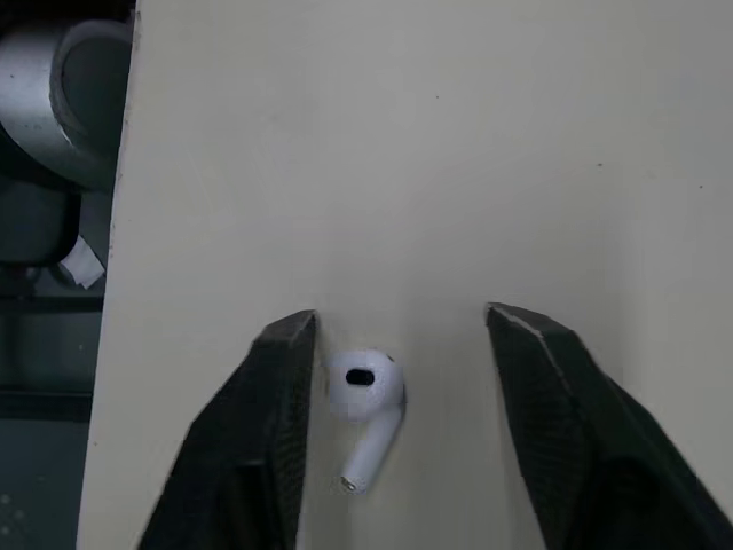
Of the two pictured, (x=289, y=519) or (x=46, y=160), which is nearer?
(x=289, y=519)

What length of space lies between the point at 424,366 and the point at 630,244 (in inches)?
2.13

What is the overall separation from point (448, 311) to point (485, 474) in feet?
0.12

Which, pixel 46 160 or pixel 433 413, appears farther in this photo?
pixel 46 160

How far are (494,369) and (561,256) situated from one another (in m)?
0.03

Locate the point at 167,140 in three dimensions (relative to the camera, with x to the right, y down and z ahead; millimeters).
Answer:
(-49, -34, 110)

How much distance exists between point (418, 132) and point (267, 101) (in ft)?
0.12

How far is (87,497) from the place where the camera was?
10.9 centimetres

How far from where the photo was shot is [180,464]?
62 millimetres

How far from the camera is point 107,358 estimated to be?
4.31 inches

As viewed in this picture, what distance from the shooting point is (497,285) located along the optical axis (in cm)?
10.1

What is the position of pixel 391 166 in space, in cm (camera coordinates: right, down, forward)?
(0.5, -2.6, 10.5)

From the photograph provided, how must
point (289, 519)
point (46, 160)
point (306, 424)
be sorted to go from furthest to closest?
point (46, 160)
point (306, 424)
point (289, 519)

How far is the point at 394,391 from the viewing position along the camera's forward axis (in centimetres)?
9.9

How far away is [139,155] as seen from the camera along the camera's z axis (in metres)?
0.11

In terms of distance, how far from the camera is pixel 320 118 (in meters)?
0.11

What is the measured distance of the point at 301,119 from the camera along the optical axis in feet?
0.35

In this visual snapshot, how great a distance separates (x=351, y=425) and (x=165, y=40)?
0.341 feet

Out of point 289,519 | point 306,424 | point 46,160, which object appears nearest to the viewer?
point 289,519

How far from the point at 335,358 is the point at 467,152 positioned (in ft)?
0.18

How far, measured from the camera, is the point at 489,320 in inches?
3.98

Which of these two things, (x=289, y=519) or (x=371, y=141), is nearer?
(x=289, y=519)

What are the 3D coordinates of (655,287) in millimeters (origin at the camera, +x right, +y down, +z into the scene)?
(64, 2, 99)
